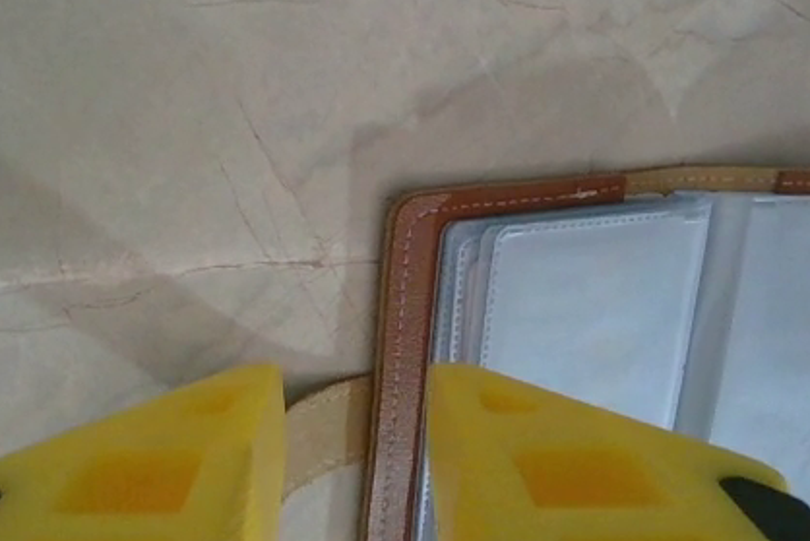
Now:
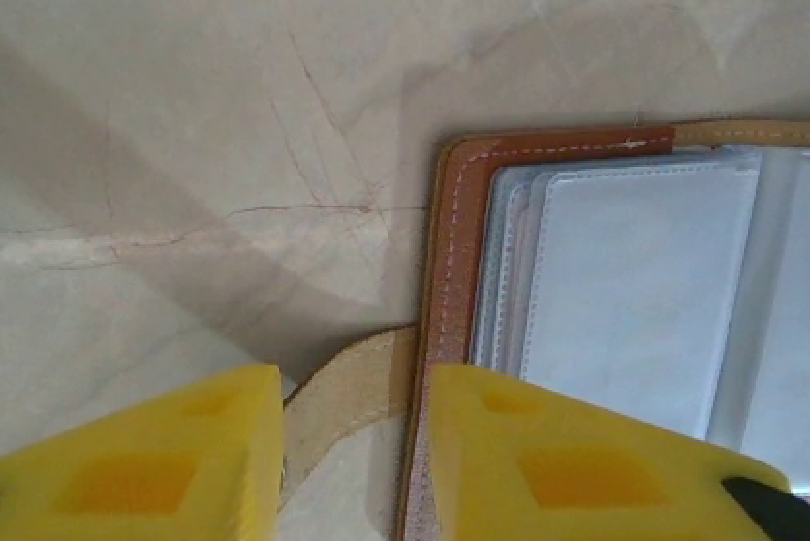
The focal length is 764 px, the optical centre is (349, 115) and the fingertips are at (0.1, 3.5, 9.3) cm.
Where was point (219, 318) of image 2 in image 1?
[174, 374]
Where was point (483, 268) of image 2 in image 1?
[435, 319]
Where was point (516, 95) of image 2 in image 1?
[465, 150]
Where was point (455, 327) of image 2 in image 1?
[410, 376]
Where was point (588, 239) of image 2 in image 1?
[539, 288]
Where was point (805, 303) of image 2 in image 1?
[760, 345]
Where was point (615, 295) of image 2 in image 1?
[567, 342]
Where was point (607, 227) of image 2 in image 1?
[558, 277]
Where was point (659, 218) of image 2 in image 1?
[611, 265]
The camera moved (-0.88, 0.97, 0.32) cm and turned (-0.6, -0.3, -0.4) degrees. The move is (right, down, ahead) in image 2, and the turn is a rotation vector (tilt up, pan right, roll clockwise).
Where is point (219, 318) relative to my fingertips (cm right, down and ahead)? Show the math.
Match in image 1: (174, 374)
Lens distortion: small
Without the rotation = (174, 374) rotated by (0.6, 0.3, 0.4) degrees = (177, 364)
Disparity in y = 364 - 318 = 46 px
Pixels from centre = 364 - 115 = 249 px
Depth = (focal length * move down - pixels from centre * move ahead) / disparity = (764 * 0.97 - 249 * 0.32) / 46 = (741.08 - 79.68) / 46 = 661.4 / 46 = 14.4 cm
Right of the camera = (x - centre x) * depth / focal length = (219 - 349) * 14.4 / 764 = -2.5 cm
Down from the camera = (y - centre y) * depth / focal length = (318 - 115) * 14.4 / 764 = 3.8 cm
From the fingertips = (right, down, depth) - fingertips = (-2.5, 3.8, 14.4) - (0.1, 3.5, 9.3) = (-2.6, 0.3, 5.1) cm
Between the fingers? no
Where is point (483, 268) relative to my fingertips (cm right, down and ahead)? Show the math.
Match in image 1: (435, 319)
Lens distortion: small
Without the rotation = (435, 319) rotated by (0.6, 0.3, 0.4) degrees = (437, 311)
Disparity in x = 437 - 483 = -46 px
Pixels from centre = 437 - 349 = 88 px
Depth = (focal length * move right - pixels from centre * move ahead) / disparity = (764 * (-0.88) - 88 * 0.32) / (-46) = (-672.32 - 28.16) / (-46) = -700.48 / (-46) = 15.2 cm
Right of the camera = (x - centre x) * depth / focal length = (483 - 349) * 15.2 / 764 = 2.7 cm
Down from the camera = (y - centre y) * depth / focal length = (268 - 115) * 15.2 / 764 = 3.0 cm
From the fingertips = (right, down, depth) - fingertips = (2.7, 3.0, 15.2) - (0.1, 3.5, 9.3) = (2.6, -0.5, 5.9) cm
Between the fingers? no
